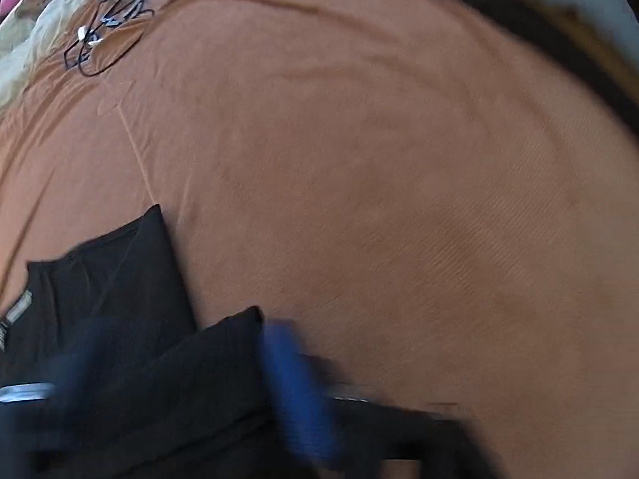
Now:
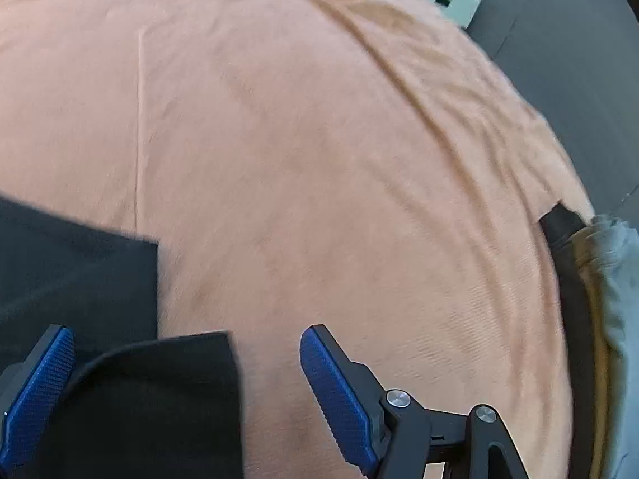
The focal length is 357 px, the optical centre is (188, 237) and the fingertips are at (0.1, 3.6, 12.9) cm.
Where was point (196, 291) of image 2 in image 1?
[189, 215]
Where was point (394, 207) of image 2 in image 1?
[295, 84]
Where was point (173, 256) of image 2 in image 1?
[174, 208]
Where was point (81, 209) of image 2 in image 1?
[127, 218]
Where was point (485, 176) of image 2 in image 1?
[364, 6]
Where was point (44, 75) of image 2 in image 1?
[80, 173]
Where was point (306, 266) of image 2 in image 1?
[245, 161]
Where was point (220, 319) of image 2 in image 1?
[206, 220]
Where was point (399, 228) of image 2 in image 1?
[303, 93]
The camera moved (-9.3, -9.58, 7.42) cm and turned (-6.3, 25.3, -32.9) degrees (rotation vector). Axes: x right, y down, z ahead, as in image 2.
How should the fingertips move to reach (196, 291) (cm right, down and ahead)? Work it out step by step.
In image 1: (189, 215)
Lens distortion: small
Without the rotation = (189, 215) rotated by (6.3, -25.3, 32.9) degrees = (55, 130)
Shift in y = 130 − 291 = -161 px
Pixels from centre = 130 − 237 = -107 px
Depth = (focal length × move down − pixels from centre × move ahead) ÷ shift = (357 × (-9.58) − (-107) × 7.42) ÷ (-161) = (-3420.06 − (-793.94)) ÷ (-161) = -2626.12 ÷ (-161) = 16.3 cm
Right of the camera = (x − centre x) × depth ÷ focal length = (196 − 188) × 16.3 ÷ 357 = 0.4 cm
Down from the camera = (y − centre y) × depth ÷ focal length = (291 − 237) × 16.3 ÷ 357 = 2.5 cm
Offset = (right, down, depth) − fingertips = (0.4, 2.5, 16.3) − (0.1, 3.6, 12.9) = (0.3, -1.1, 3.4) cm
Between the fingers? no
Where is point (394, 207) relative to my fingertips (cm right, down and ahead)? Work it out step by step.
In image 1: (295, 84)
Lens distortion: significant, but it mostly cancels in the depth
Without the rotation = (295, 84) rotated by (6.3, -25.3, 32.9) degrees = (218, 89)
Shift in x = 218 − 394 = -176 px
Pixels from centre = 218 − 188 = 30 px
Depth = (focal length × move right − pixels from centre × move ahead) ÷ shift = (357 × (-9.3) − 30 × 7.42) ÷ (-176) = (-3320.1 − 222.6) ÷ (-176) = -3542.7 ÷ (-176) = 20.1 cm
Right of the camera ≈ 13.2 cm
Down from the camera ≈ -2.0 cm
Offset = (right, down, depth) − fingertips = (13.2, -2.0, 20.1) − (0.1, 3.6, 12.9) = (13.1, -5.6, 7.2) cm
Between the fingers? no
